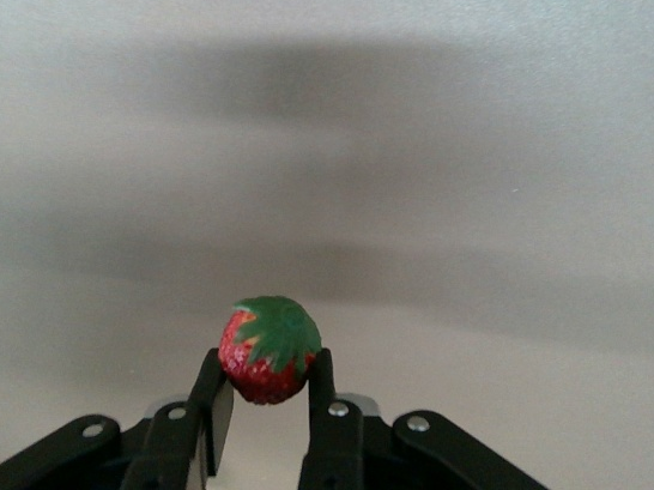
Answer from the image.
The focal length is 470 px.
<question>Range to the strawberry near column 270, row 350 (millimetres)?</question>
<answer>around 137 mm</answer>
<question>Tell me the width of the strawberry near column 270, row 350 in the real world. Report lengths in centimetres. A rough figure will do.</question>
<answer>around 3 cm</answer>
